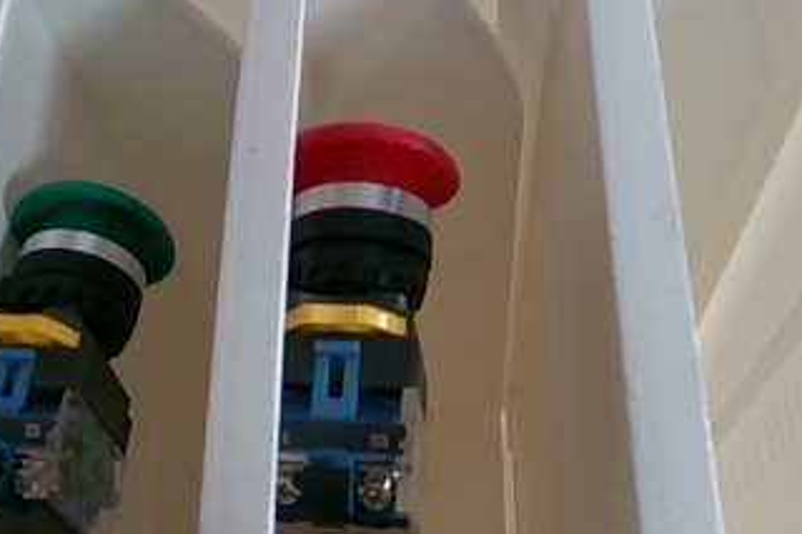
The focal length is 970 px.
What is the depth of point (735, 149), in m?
0.273
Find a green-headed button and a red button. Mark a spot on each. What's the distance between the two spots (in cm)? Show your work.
Green-headed button: at (96, 209), depth ≈ 20.7 cm
Red button: at (359, 151), depth ≈ 18.9 cm
Difference in the image plane ≈ 5.5 cm
Depth difference = 20.7 - 18.9 = 1.8 cm
Straight-line distance = sqrt(difference in the image plane^2 + depth difference^2) = sqrt(5.5^2 + 1.8^2) = 5.8 cm
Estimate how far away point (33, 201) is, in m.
0.207
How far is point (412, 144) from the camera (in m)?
0.189
